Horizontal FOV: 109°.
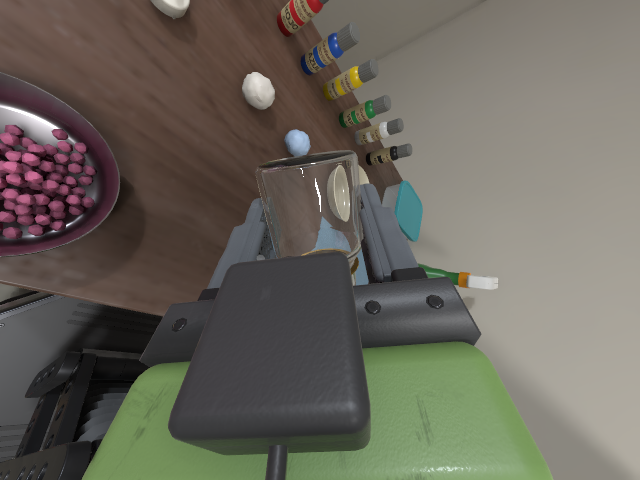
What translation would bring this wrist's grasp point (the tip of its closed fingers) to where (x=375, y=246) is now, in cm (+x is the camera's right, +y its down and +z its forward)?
(2.8, 2.4, -5.5)

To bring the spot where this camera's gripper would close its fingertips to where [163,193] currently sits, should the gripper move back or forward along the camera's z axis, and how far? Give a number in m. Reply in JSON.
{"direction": "forward", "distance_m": 0.070}

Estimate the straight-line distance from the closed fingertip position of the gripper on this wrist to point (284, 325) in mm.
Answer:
119

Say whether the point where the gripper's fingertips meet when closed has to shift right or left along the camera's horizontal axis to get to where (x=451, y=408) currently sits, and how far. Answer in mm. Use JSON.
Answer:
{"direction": "right", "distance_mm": 30}

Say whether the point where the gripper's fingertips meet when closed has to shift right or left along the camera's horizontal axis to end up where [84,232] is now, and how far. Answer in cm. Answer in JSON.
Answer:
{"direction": "left", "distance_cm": 16.8}

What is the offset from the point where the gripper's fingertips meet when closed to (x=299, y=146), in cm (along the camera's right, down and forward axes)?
(-2.6, -11.2, 16.9)

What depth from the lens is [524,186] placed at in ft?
2.045

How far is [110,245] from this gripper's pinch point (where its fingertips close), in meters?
0.185

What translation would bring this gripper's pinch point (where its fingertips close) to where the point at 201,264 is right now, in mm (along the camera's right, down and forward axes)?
(-128, 49, 98)

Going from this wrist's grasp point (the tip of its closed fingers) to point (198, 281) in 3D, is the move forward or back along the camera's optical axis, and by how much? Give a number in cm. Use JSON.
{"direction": "forward", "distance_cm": 9.6}

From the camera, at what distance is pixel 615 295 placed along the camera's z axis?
0.444 metres

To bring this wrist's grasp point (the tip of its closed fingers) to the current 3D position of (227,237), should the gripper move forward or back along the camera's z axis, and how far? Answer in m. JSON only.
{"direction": "forward", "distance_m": 0.119}

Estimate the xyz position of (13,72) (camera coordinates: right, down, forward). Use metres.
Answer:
(-0.213, -0.116, 0.159)

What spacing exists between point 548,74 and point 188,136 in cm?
106.8

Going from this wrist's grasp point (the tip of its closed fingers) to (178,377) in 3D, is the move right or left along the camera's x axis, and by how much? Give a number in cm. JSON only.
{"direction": "left", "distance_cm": 3.4}

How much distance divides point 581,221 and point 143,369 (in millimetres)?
1065

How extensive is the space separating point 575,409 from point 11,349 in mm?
1185

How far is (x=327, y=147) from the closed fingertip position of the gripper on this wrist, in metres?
0.290

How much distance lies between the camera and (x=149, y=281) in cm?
22.0

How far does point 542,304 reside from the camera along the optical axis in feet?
1.640
